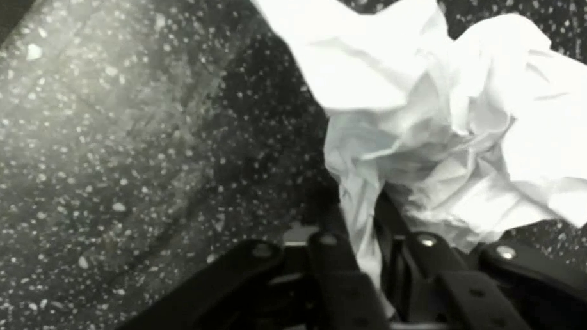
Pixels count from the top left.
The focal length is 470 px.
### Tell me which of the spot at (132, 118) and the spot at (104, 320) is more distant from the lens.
The spot at (104, 320)

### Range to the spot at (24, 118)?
5.8 in

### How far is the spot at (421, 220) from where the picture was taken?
5.8 in

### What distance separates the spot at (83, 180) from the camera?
6.2 in

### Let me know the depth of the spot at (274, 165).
6.4 in

